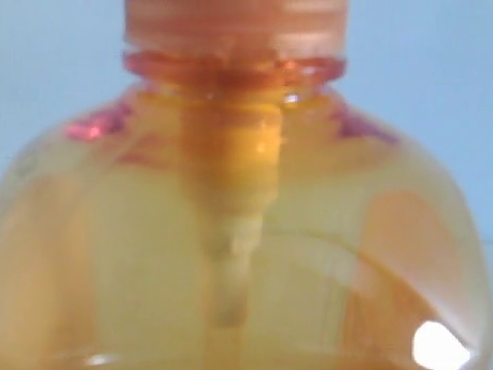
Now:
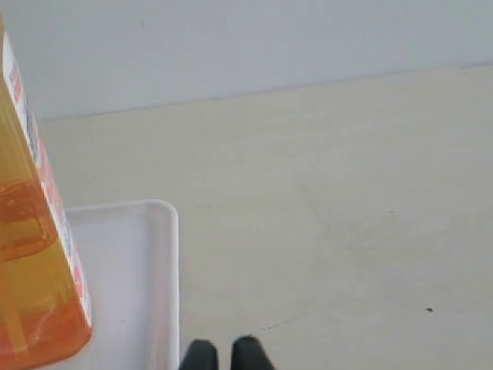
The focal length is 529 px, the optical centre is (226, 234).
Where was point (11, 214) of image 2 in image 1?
out of view
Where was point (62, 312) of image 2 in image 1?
out of view
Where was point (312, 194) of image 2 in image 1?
out of view
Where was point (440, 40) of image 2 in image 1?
out of view
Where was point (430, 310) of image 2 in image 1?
out of view
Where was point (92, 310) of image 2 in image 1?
out of view
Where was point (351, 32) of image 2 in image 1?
out of view
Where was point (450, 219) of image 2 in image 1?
out of view
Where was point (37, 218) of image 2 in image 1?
out of view
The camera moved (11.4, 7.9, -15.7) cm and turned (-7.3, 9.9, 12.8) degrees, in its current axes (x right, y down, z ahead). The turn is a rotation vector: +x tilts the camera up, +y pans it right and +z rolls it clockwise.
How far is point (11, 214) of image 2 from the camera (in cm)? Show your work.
In image 1: out of view, so can't triangulate
Estimated depth ≈ 27.5 cm
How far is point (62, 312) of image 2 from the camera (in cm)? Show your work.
In image 1: out of view, so can't triangulate
Estimated depth ≈ 32.5 cm
